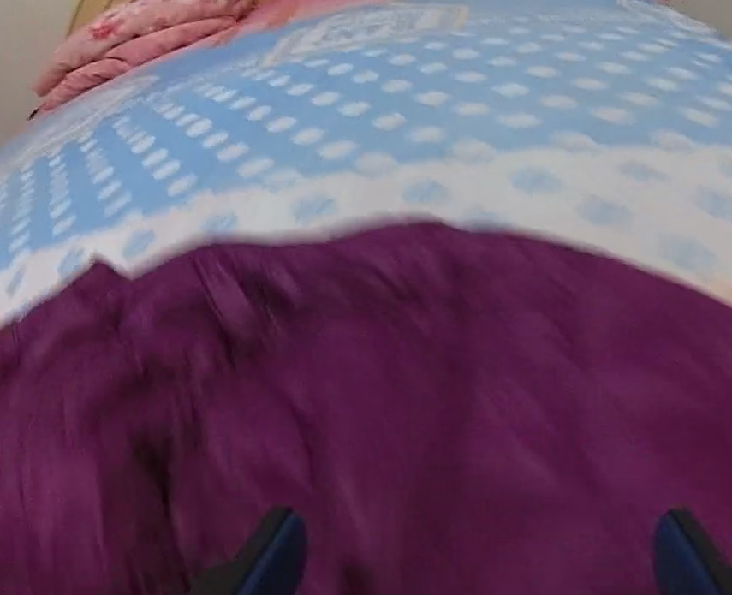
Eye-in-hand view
The surface at x=500, y=68 sits 49 cm from the camera.
The surface at x=581, y=550 sits 12 cm from the camera.
The distance from the camera to the surface at x=37, y=221 is 50 cm.
Relative to the surface at x=681, y=336, the surface at x=347, y=8 is further back by 77 cm.
The picture puts the surface at x=203, y=353 at a depth of 23 cm.
The estimated depth of the surface at x=544, y=181 from the camera is 31 cm.
